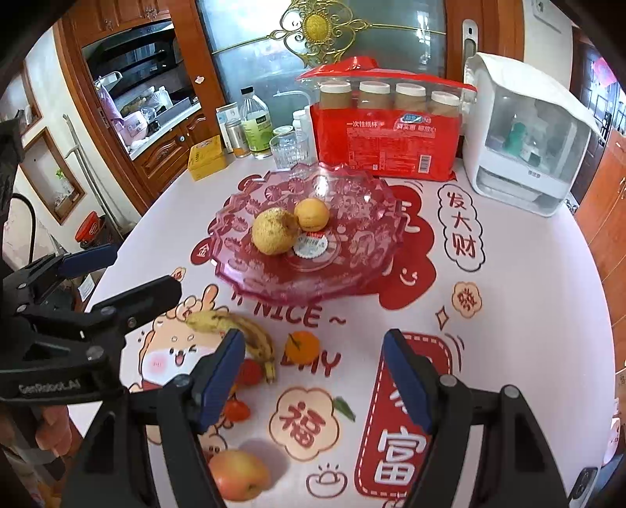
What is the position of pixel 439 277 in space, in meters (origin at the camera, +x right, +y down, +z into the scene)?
(0.175, 0.012, 0.302)

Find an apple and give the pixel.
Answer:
[239, 474]

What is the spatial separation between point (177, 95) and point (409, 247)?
1.950 metres

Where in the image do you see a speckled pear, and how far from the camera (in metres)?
(273,231), 0.312 metres

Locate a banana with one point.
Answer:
(235, 324)

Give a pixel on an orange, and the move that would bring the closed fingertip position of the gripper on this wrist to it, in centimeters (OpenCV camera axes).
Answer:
[312,214], offset (-0.3, -11.5, 21.1)

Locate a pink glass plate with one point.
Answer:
(364, 270)

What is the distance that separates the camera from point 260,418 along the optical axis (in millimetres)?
231

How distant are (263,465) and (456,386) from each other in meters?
0.213

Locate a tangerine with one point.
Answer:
(301, 347)

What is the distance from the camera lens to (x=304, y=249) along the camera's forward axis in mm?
357

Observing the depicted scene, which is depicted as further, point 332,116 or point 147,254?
point 147,254

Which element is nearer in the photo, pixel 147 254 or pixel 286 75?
pixel 147 254

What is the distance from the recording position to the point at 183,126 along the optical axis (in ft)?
3.976

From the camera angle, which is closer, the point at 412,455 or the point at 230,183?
the point at 412,455

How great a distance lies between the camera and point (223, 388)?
0.276 ft

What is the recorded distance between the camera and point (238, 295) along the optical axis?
0.331 metres

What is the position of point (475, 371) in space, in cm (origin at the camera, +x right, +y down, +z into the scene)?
(19.6, 12.5, 22.1)

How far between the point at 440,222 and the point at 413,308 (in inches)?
6.72

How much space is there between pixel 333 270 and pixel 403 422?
0.218 m

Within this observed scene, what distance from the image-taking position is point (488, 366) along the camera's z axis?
0.720 feet

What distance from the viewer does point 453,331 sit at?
0.256 meters

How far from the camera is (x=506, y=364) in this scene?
0.703 ft
